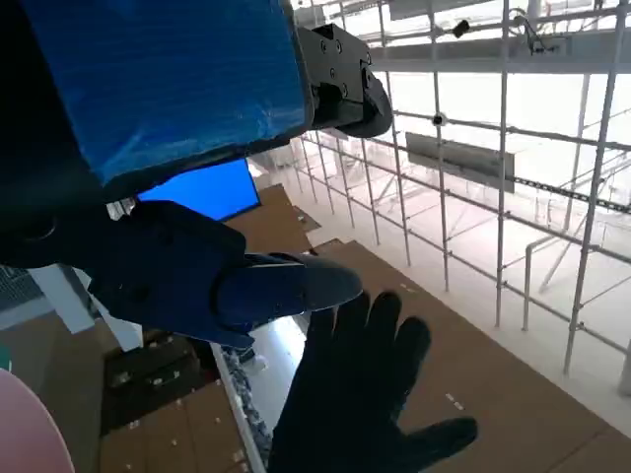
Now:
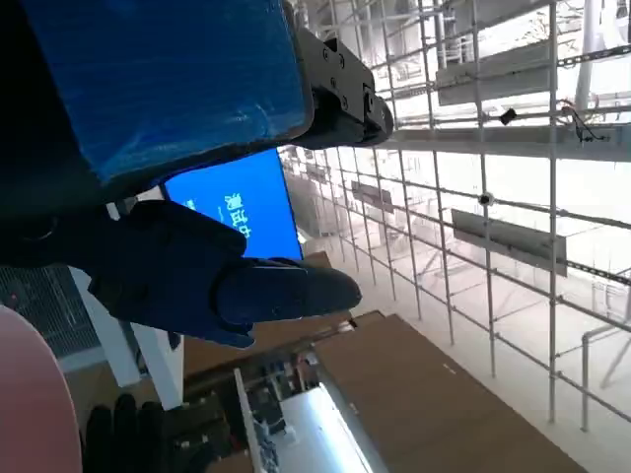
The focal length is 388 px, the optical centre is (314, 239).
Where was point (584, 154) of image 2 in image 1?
[534, 67]
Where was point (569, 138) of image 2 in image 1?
[521, 51]
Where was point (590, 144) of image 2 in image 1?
[540, 56]
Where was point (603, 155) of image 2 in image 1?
[552, 67]
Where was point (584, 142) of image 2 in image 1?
[535, 54]
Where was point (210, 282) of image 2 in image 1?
on the gripper
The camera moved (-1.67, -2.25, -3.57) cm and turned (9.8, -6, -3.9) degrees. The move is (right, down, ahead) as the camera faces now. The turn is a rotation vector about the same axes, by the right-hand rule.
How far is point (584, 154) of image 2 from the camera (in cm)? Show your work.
In image 1: (534, 67)
Lens distortion: small
With the camera's turn undone = (534, 67) rotated by (-9.8, 6, 3.9) degrees = (586, 149)
Disparity in y = 149 - 154 = -5 px, too small to triangulate
Depth ≈ 207.5 cm
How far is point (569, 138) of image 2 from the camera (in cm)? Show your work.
In image 1: (521, 51)
Lens distortion: small
With the camera's turn undone = (521, 51) rotated by (-9.8, 6, 3.9) degrees = (571, 134)
Disparity in y = 134 - 138 = -4 px, too small to triangulate
Depth ≈ 213.8 cm
